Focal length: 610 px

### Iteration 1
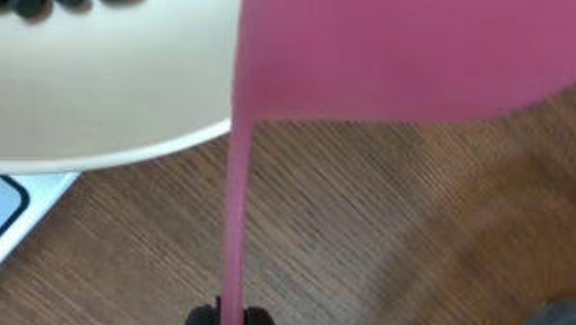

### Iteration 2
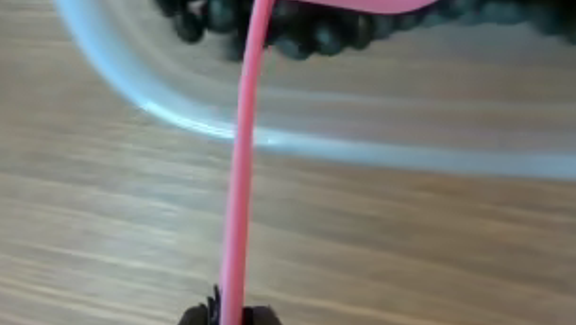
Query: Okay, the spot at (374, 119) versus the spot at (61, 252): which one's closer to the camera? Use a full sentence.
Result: In the depth comparison of the spot at (374, 119) and the spot at (61, 252), the closer one is the spot at (374, 119).
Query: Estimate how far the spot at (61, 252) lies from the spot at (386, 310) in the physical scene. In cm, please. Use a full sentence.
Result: Between the spot at (386, 310) and the spot at (61, 252), the distance is 14.7 centimeters.
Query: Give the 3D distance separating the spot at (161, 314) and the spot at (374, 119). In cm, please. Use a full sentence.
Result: The distance from the spot at (161, 314) to the spot at (374, 119) is 13.8 centimeters.
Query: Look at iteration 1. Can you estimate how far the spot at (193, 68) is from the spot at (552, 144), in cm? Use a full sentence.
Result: The actual distance between the spot at (552, 144) and the spot at (193, 68) is close to 18.4 centimeters.
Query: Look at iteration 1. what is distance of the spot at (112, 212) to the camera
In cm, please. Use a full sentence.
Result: The distance from the camera to the spot at (112, 212) is 20.8 centimeters.
